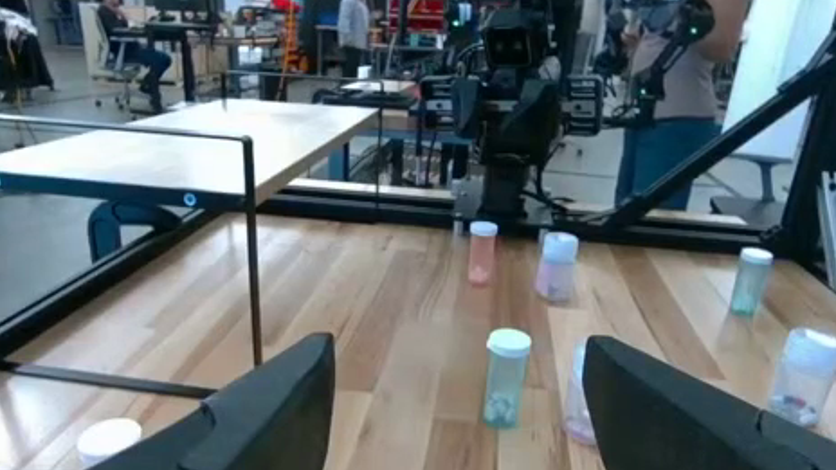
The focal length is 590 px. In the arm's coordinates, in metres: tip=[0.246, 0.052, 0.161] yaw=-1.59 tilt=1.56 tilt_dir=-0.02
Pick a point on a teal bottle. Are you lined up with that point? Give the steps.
Teal bottle: at (508, 377)
Spot straight below the gripper: below the image
Offset right in the image ~ 0.053 m
Offset up in the image ~ 0.220 m
Image right, in the arm's axes = (cos(yaw), sin(yaw)) = (cos(-1.59), sin(-1.59)) = (-0.019, -1.000)
Image up, in the arm's axes = (-sin(yaw), cos(yaw)) = (1.000, -0.019)
Move = offset right * image right + offset up * image up = 0.053 * (-0.019, -1.000) + 0.220 * (1.000, -0.019) = (0.219, -0.057) m
Target = tip + move = (0.246, 0.052) + (0.219, -0.057) = (0.465, -0.005) m
Distance to move = sqrt(0.219**2 + (-0.057)**2) = 0.226 m
Lined up (within 0.02 m)? 0.226 >= 0.02, so no
